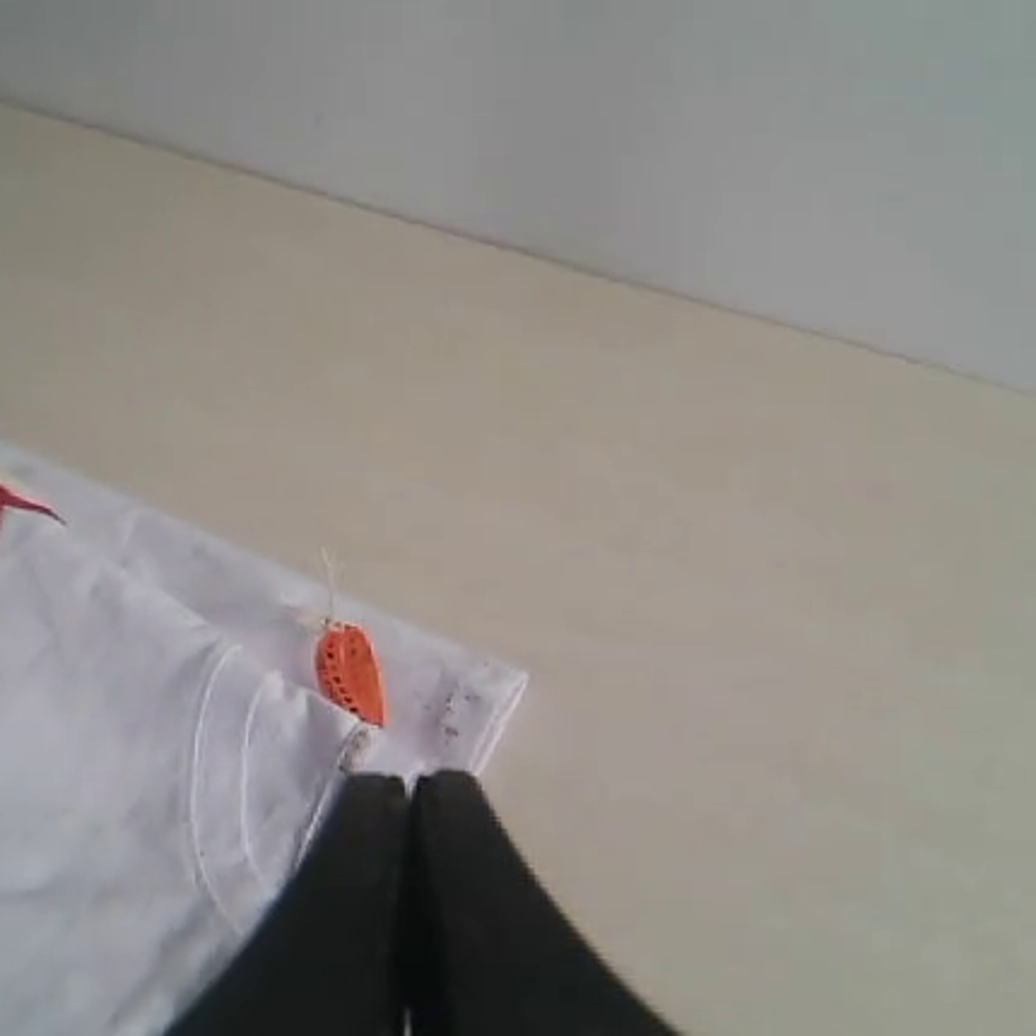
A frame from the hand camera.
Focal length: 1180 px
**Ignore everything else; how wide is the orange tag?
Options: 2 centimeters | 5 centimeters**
2 centimeters

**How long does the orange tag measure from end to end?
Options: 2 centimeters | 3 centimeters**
3 centimeters

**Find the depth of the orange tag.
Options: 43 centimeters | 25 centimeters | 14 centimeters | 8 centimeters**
43 centimeters

